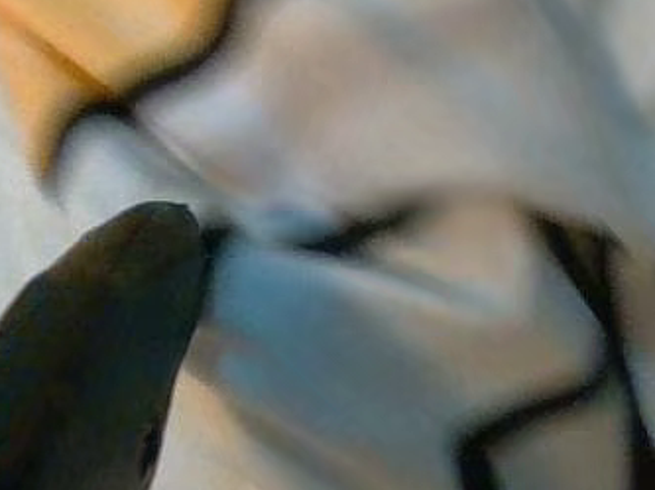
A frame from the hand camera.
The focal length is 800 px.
(1) whats closer to the camera pixel (412, 384) or pixel (122, 386)
Return JSON.
Solution: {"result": "pixel (122, 386)"}
(2) Pixel (178, 32) is less than 5 cm from camera, true? Return JSON.
Solution: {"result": false}
(3) Report the depth value at the blanket at (408, 101). Give it in centimeters. Return JSON.
Solution: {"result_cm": 9.8}
(4) Distance of pixel (252, 294) from the lens, in centimeters? Return JSON.
Solution: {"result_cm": 10.6}
(5) How much distance lies between the blanket at (408, 101) and pixel (412, 384), point to point, in centimeters? Return JSON.
Solution: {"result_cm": 3.6}
(6) At what distance from the camera does pixel (557, 185) appear, in centimeters? Return JSON.
Solution: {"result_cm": 10.0}
(7) From the camera, how far is pixel (223, 353), in centimeters? Return JSON.
Solution: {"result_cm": 10.8}
